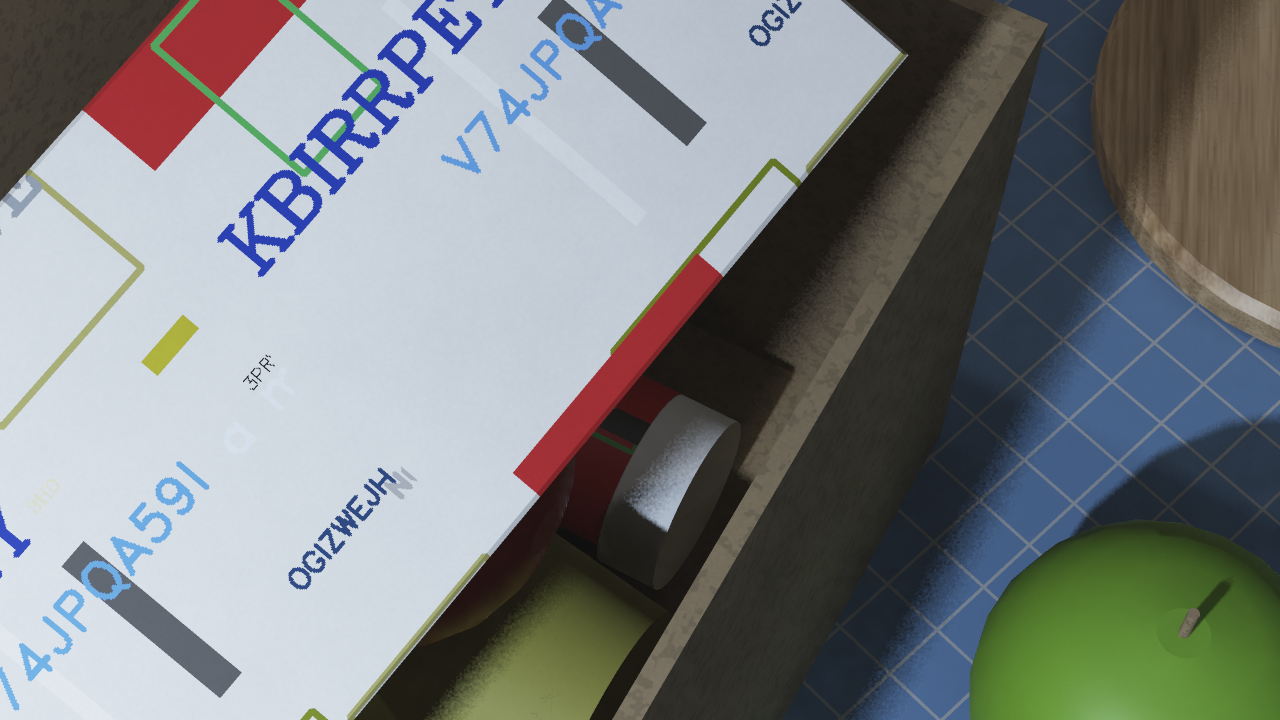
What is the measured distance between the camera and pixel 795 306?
623mm

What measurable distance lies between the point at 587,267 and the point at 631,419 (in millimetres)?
188

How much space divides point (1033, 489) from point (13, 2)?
273 mm

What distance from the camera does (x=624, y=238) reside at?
407 millimetres

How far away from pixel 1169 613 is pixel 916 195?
105 mm

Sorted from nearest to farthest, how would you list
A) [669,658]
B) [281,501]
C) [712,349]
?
[281,501] < [669,658] < [712,349]

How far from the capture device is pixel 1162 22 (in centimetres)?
69.3

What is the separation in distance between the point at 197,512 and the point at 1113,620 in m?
0.227

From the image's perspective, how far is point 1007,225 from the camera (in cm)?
67.7

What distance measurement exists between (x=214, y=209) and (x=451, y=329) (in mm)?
41

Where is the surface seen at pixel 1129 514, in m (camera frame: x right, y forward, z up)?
(0.121, 0.635, -0.038)

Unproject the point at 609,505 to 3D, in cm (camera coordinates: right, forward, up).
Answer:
(-0.7, 58.9, -3.3)

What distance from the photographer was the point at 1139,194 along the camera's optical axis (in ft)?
2.184

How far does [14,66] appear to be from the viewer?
0.545m

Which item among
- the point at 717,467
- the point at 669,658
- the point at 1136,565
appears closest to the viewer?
the point at 669,658

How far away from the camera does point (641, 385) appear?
602mm

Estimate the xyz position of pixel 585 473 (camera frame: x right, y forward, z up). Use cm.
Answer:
(-1.3, 59.0, -2.6)

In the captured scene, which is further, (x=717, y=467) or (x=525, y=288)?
(x=717, y=467)

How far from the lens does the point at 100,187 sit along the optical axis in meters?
0.396

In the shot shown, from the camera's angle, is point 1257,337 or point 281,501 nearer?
point 281,501

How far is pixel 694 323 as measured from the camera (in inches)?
25.80

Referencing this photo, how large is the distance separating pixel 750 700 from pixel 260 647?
169mm
